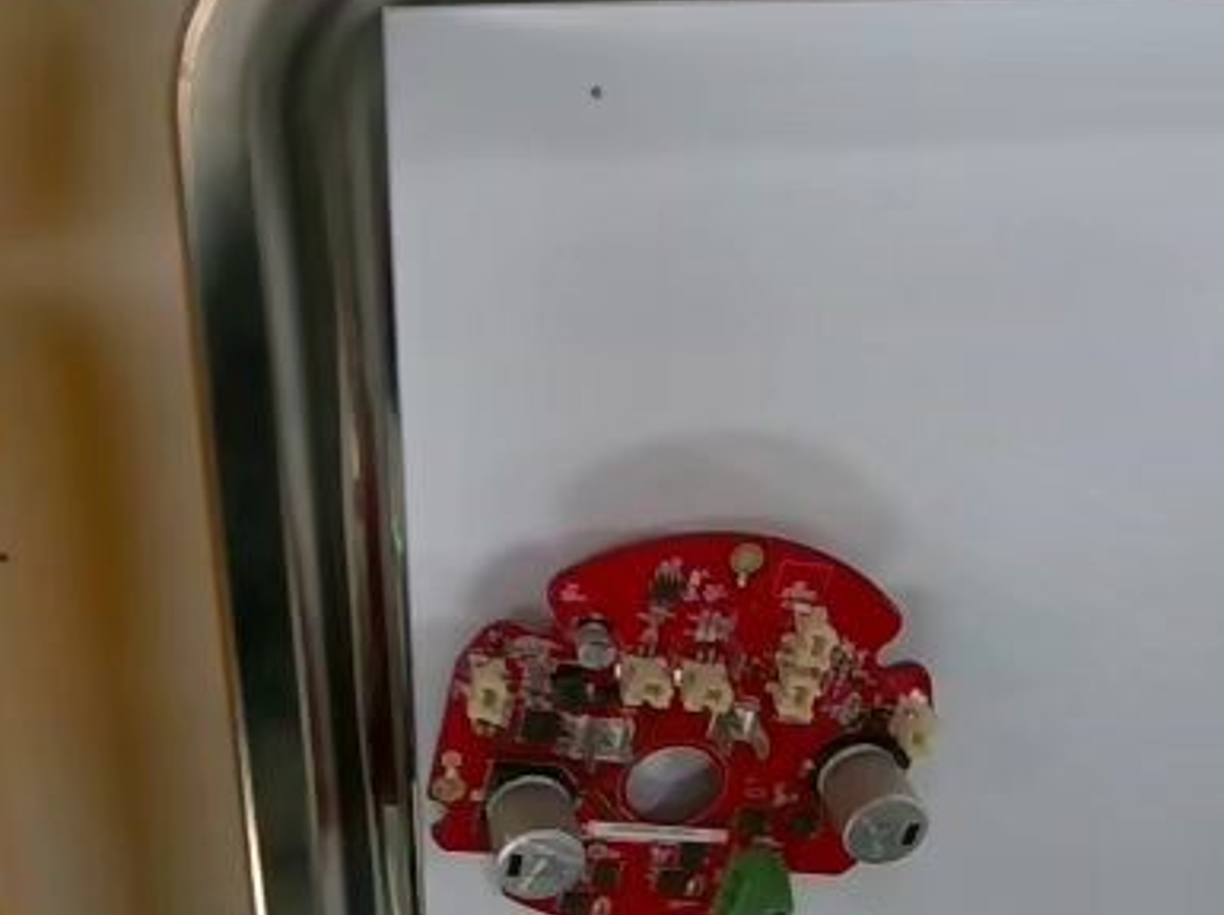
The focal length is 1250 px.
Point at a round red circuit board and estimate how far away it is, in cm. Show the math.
Position in the image: (678, 732)
Endpoints: (440, 730), (929, 730)
Size in the image = 929 - 440 = 489 px
True size: about 9.1 cm
Depth = focal length * true size / size in the image = 1250 * 9.1 / 489 = 23.3 cm
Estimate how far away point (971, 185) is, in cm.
21.9
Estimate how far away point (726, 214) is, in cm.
21.4
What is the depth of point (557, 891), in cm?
21.9
